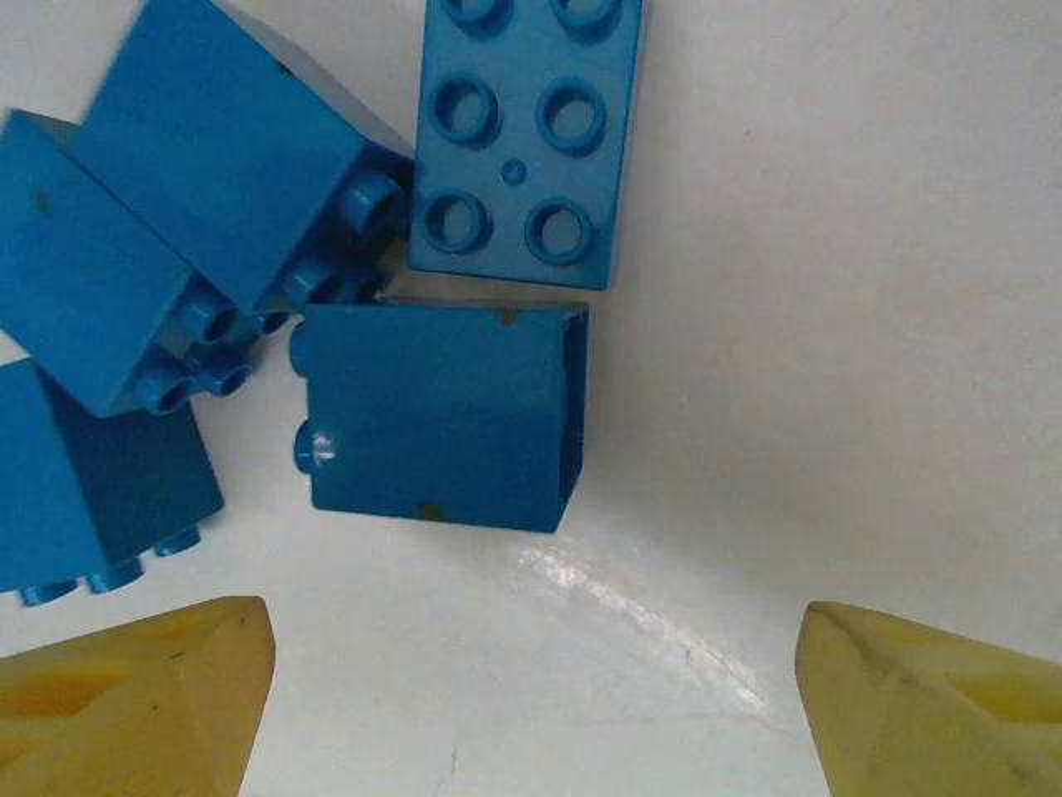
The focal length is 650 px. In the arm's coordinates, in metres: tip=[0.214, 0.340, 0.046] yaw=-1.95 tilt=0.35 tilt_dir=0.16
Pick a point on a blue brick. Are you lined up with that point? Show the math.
Blue brick: at (271, 178)
Spot straight below the gripper: (568, 544)
Gap right in the picture ≈ -0.039 m
Gap up in the picture ≈ 0.064 m
Picture right, in the arm's axes = (cos(yaw), sin(yaw)) = (cos(-1.95), sin(-1.95)) = (-0.370, -0.929)
Picture up, in the arm's axes = (-sin(yaw), cos(yaw)) = (0.929, -0.370)
Move = gap right × picture right + gap up × picture up = -0.039 × (-0.370, -0.929) + 0.064 × (0.929, -0.370) = (0.074, 0.013) m
Goal = tip + move = (0.214, 0.340) + (0.074, 0.013) = (0.288, 0.353) m
Distance to move = √(0.074² + 0.013²) = 0.075 m
Lined up (within 0.02 m)? 0.075 ≥ 0.02, so no
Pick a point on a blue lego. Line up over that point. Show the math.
Blue lego: at (528, 82)
Spot straight below the gripper: (568, 544)
Gap right in the picture ≈ -0.003 m
Gap up in the picture ≈ 0.078 m
Picture right, in the arm's axes = (cos(yaw), sin(yaw)) = (cos(-1.95), sin(-1.95)) = (-0.370, -0.929)
Picture up, in the arm's axes = (-sin(yaw), cos(yaw)) = (0.929, -0.370)
Move = gap right × picture right + gap up × picture up = -0.003 × (-0.370, -0.929) + 0.078 × (0.929, -0.370) = (0.074, -0.026) m
Goal = tip + move = (0.214, 0.340) + (0.074, -0.026) = (0.288, 0.314) m
Distance to move = √(0.074² + (-0.026)²) = 0.078 m
Already lined up (within 0.02 m)? 0.078 ≥ 0.02, so no
